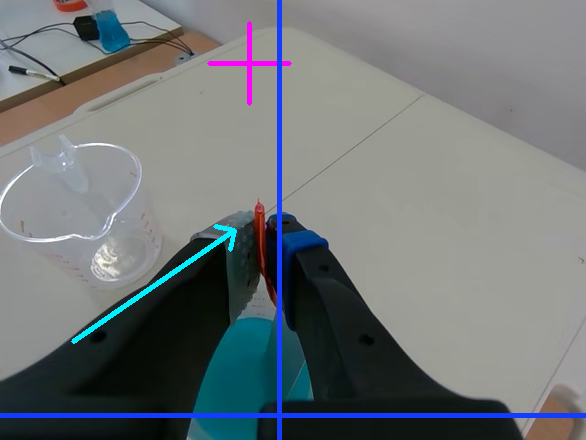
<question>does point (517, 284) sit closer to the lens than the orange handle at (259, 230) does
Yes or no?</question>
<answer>No.</answer>
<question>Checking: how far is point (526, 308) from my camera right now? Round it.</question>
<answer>It's 0.29 meters away.</answer>
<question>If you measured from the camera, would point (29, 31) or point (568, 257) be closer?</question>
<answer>Pretty sure it's point (568, 257).</answer>
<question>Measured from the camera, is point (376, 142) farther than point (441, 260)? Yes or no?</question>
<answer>Yes.</answer>
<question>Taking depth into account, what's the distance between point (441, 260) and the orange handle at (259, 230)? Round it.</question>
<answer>0.24 meters or so.</answer>
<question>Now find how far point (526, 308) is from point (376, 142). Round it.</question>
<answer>Around 0.22 meters.</answer>
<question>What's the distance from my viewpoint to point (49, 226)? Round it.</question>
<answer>About 0.27 meters from the camera.</answer>
